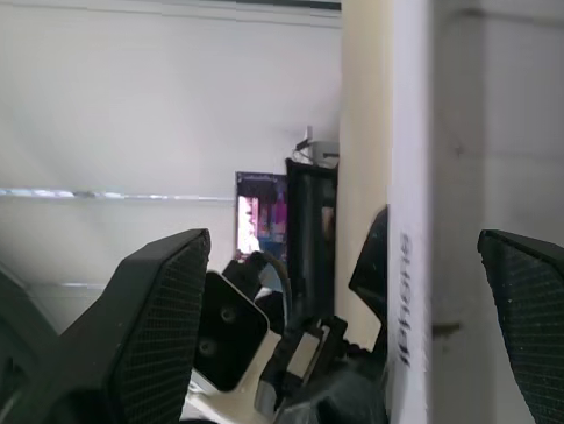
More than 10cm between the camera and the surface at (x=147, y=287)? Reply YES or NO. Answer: NO
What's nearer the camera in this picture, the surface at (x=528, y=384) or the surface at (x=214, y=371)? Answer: The surface at (x=528, y=384), by the look of it.
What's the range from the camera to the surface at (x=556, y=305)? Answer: Its depth is about 7cm.
